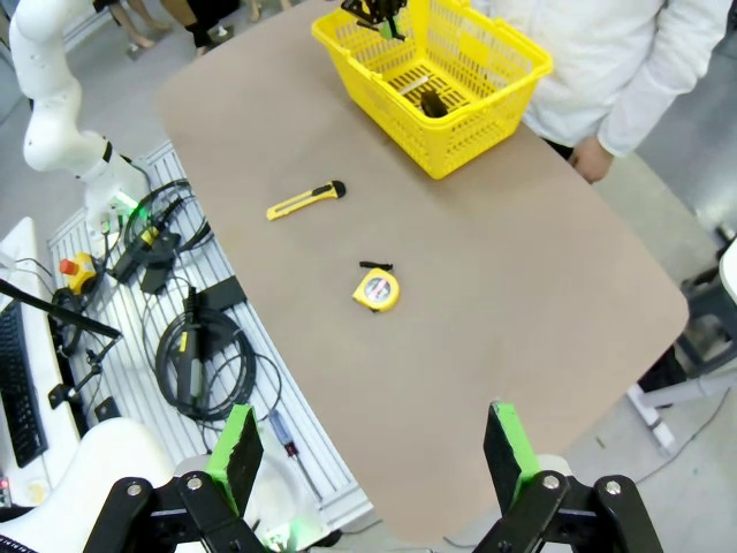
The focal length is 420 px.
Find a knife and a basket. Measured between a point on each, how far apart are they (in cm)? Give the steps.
Knife: at (305, 202), depth ≈ 70.7 cm
Basket: at (432, 69), depth ≈ 78.2 cm
Offset across the image ≈ 38.7 cm
Depth offset = 78.2 - 70.7 = 7.5 cm
Straight-line distance = √(offset across the image² + depth offset²) = √(38.7² + 7.5²) = 39.4 cm
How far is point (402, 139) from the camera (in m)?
0.679
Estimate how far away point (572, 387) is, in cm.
54.7
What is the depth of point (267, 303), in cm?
65.9
